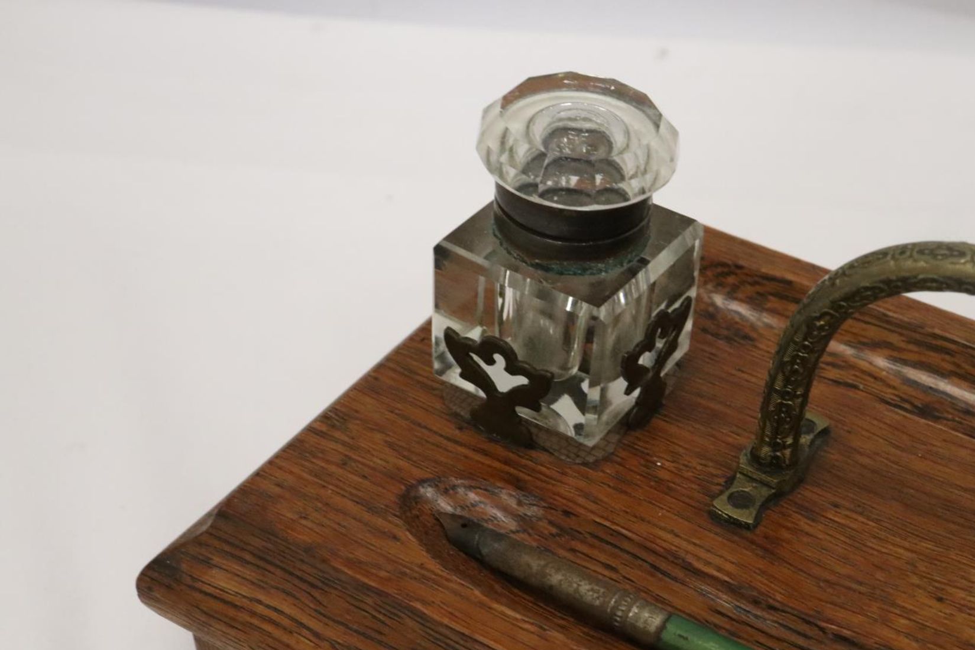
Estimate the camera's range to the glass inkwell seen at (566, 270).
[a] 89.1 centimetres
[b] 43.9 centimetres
[b] 43.9 centimetres

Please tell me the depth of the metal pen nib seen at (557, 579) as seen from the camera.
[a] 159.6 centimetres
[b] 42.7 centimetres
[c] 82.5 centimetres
[b] 42.7 centimetres

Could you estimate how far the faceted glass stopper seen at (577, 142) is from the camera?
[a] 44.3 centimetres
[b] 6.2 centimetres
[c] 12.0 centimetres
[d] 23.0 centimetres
[a] 44.3 centimetres

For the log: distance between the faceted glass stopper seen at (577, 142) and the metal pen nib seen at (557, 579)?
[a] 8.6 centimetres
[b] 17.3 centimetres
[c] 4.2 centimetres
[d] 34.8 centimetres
[a] 8.6 centimetres

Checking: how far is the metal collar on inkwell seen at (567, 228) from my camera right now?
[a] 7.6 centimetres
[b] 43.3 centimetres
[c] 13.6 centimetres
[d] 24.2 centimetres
[b] 43.3 centimetres

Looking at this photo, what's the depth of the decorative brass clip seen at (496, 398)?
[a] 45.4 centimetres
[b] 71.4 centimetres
[a] 45.4 centimetres

